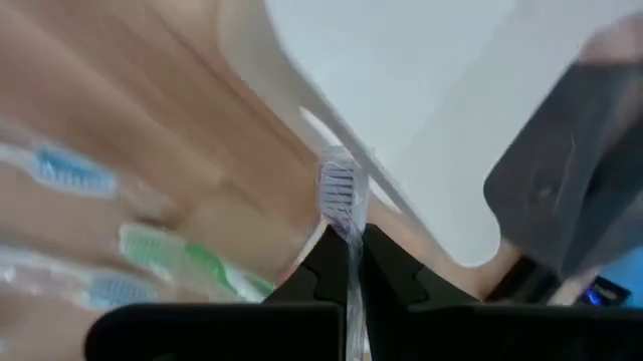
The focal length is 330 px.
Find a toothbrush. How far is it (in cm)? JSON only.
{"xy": [61, 169], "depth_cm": 13.8}
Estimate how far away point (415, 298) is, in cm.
6.0
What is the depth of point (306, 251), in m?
0.209
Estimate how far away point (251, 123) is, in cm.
16.8
